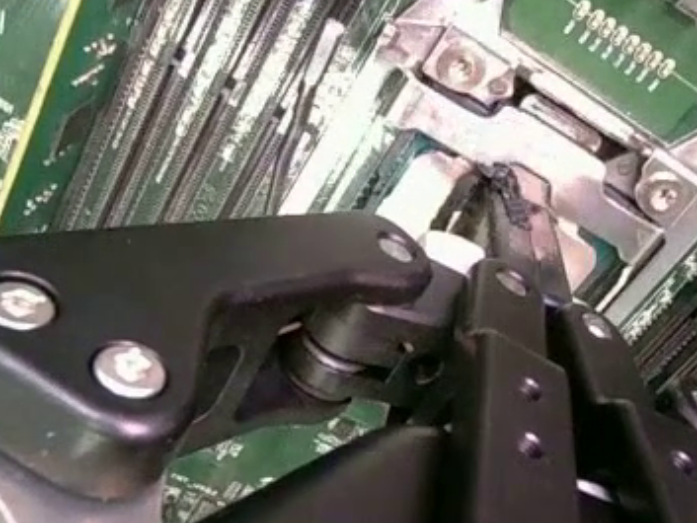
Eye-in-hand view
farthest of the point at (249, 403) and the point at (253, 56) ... The point at (253, 56)
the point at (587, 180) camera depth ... 147 mm
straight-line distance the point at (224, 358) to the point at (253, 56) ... 70 mm
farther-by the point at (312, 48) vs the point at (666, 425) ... 48 mm
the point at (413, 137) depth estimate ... 150 mm
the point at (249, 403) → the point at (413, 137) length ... 65 mm
